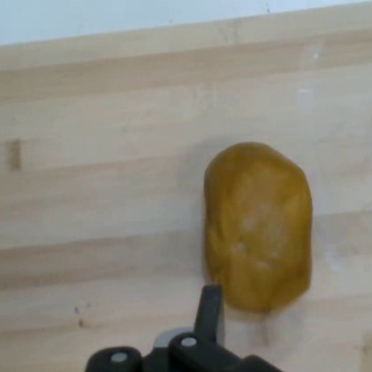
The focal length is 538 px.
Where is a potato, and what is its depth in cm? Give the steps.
Pixel: (259, 227)
Opposite edges: (258, 143), (258, 314)
Size in the image = 314 − 143 = 171 px
Physical size ≈ 9.2 cm
Depth = focal length × physical size ÷ size in the image = 538 × 9.2 ÷ 171 = 28.9 cm
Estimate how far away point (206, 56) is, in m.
0.36
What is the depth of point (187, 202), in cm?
32.9
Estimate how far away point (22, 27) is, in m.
0.38
